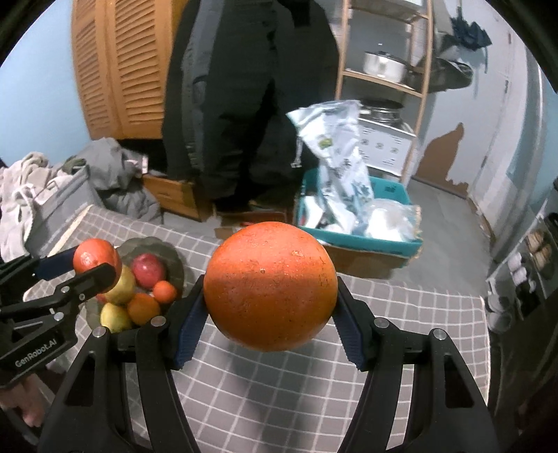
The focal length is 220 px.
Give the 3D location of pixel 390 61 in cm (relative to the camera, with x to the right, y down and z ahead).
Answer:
(38.4, -52.6, 45.4)

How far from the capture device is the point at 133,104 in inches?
25.02

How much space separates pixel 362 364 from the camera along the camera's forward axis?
0.198ft

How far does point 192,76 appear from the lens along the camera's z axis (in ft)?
1.453

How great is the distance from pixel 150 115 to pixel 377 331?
904mm

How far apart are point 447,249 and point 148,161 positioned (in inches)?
66.47

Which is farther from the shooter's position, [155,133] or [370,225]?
[155,133]

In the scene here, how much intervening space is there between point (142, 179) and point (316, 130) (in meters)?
0.874

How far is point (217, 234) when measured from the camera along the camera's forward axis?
76.6 centimetres

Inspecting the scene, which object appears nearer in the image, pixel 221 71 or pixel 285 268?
pixel 285 268

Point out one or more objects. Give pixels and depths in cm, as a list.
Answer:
- big orange [270, 287]: 8.3 cm

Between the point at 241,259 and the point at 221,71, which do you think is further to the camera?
the point at 221,71

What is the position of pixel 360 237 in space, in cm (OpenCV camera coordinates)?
(22.1, 2.8, 49.1)

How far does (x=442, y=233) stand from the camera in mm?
992

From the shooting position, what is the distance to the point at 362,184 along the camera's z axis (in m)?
0.602

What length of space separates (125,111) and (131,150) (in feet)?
0.824

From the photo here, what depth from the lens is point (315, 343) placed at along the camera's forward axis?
31.5cm

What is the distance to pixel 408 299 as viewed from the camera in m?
0.338
